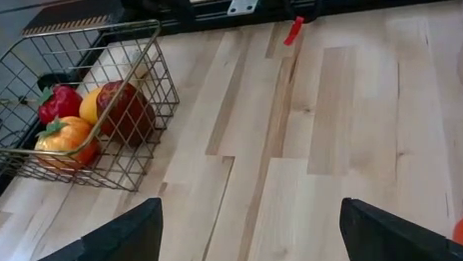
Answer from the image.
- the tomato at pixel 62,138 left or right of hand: Left.
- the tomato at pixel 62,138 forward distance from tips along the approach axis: 30.7 centimeters.
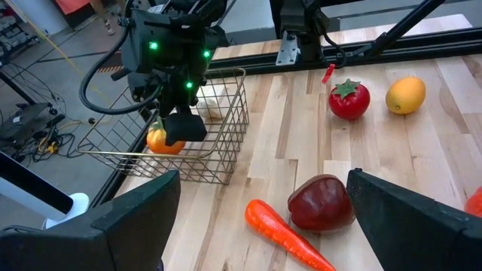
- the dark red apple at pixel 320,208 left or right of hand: Right.
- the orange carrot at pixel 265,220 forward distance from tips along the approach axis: 18.4 centimeters.
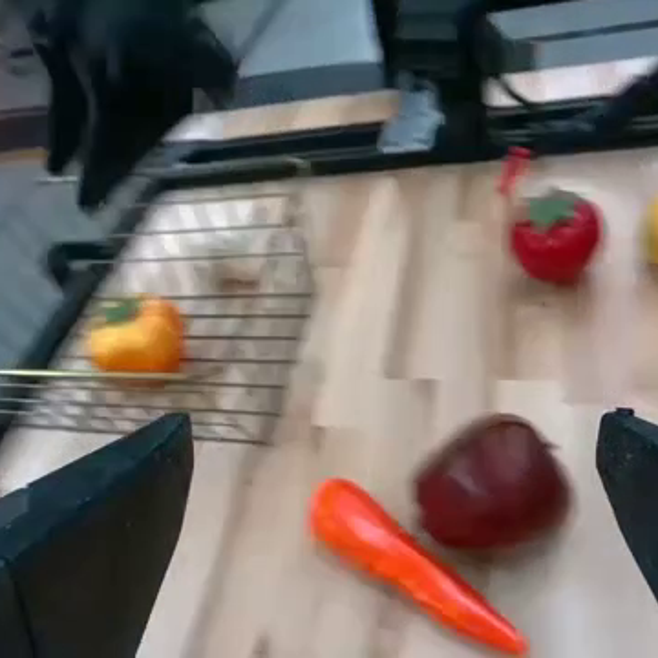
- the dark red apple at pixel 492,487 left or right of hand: Right.
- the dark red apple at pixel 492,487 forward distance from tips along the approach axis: 16.6 centimeters.
